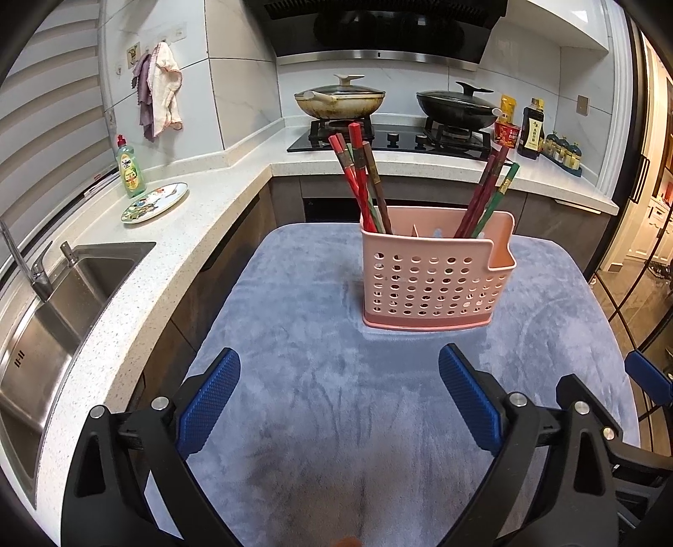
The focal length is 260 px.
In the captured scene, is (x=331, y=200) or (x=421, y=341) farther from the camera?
(x=331, y=200)

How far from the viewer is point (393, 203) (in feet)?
2.379

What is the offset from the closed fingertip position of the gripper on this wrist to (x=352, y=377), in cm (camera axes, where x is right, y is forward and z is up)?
(1.8, 15.4, -8.7)

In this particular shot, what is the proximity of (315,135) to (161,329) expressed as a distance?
78.3 centimetres

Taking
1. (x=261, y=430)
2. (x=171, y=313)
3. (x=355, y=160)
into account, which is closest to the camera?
(x=355, y=160)

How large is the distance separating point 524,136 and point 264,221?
1058 mm

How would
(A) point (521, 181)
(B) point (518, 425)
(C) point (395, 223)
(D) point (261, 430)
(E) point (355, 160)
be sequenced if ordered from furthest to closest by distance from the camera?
(A) point (521, 181) → (C) point (395, 223) → (D) point (261, 430) → (E) point (355, 160) → (B) point (518, 425)

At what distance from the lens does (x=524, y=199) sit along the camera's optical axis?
63.9cm

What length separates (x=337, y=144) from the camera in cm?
24.6

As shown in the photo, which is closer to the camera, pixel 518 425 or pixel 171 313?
pixel 518 425

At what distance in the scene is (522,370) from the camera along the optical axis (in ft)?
0.831

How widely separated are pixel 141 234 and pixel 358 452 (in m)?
0.566

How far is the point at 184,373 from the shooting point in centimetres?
36.9

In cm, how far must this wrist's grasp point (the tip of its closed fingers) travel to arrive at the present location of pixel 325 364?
18.6

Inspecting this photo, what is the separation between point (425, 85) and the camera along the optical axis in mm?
898

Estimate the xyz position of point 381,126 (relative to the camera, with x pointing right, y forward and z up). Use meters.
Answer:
(0.189, 0.972, 0.624)

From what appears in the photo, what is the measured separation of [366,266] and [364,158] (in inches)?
4.69

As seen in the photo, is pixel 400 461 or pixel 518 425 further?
pixel 400 461

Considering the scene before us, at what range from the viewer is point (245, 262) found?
1.975 ft

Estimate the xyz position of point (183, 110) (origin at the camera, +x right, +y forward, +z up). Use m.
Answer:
(-0.461, 0.561, 0.488)

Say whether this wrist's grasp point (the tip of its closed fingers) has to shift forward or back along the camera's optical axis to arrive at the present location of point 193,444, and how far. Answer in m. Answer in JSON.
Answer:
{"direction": "back", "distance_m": 0.069}

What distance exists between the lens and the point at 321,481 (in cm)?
19.5

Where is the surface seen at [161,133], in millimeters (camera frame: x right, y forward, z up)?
(-573, 609, 455)

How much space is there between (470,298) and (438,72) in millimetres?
1129

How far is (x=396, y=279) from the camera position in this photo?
0.909 feet

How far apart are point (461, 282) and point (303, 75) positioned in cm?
117.4

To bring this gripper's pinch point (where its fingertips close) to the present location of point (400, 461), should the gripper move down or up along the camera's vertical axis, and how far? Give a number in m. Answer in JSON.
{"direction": "down", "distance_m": 0.155}
